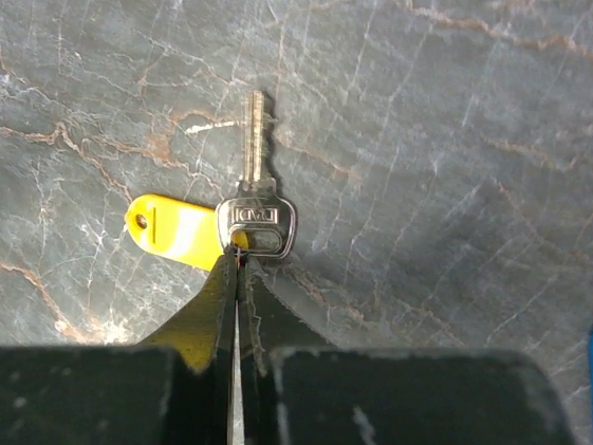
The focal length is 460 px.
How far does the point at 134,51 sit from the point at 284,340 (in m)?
0.12

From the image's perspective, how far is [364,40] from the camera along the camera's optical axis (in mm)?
131

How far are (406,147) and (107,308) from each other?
0.418ft

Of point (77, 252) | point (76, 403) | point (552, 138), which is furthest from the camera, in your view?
point (77, 252)

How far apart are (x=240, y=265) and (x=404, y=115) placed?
6.4cm

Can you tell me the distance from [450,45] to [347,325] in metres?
0.09

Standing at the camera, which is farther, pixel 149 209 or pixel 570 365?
pixel 149 209

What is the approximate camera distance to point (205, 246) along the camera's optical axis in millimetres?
155

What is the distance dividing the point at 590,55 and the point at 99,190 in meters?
0.16

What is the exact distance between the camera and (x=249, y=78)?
143mm

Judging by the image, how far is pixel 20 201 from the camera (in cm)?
18.0

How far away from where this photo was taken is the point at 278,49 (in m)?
0.14

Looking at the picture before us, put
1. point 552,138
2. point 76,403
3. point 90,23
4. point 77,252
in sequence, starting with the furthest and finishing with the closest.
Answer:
point 77,252
point 90,23
point 552,138
point 76,403

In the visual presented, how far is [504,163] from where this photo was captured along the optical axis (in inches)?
5.02

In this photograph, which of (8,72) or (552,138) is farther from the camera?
(8,72)

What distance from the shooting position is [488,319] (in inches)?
5.35

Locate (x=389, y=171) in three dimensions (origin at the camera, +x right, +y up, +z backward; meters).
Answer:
(0.026, 0.015, -0.136)

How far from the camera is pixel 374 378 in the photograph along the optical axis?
3.3cm

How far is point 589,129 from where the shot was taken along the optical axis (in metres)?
0.12

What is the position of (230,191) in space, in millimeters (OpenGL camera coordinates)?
(-22, 10, -152)

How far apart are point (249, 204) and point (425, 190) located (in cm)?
5.3

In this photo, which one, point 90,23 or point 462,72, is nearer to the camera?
point 462,72

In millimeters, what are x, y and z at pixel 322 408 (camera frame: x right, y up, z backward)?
(2, -12, -31)
